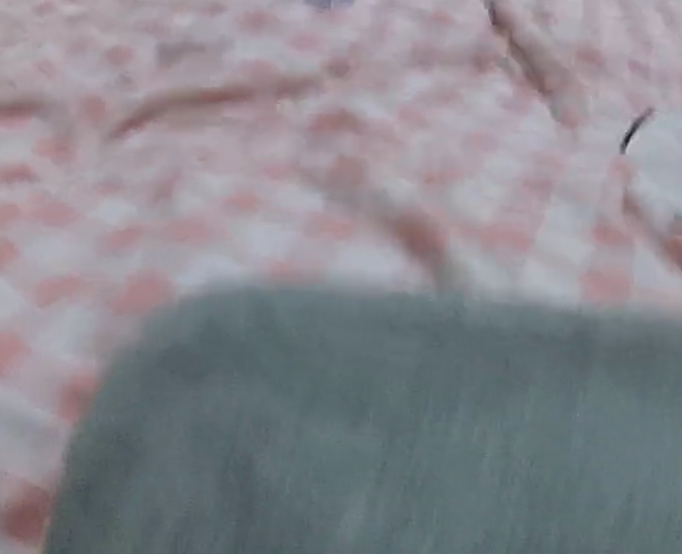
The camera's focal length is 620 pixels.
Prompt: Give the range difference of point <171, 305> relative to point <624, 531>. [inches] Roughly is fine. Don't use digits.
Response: Two inches

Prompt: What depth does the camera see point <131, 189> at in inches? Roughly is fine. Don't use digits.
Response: Ten inches

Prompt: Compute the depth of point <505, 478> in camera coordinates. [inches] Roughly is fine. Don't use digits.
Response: Five inches

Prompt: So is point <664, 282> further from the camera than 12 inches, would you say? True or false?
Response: False

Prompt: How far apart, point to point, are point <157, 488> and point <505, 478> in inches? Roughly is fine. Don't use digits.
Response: Three inches

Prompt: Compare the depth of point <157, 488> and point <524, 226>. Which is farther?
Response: Point <524, 226>

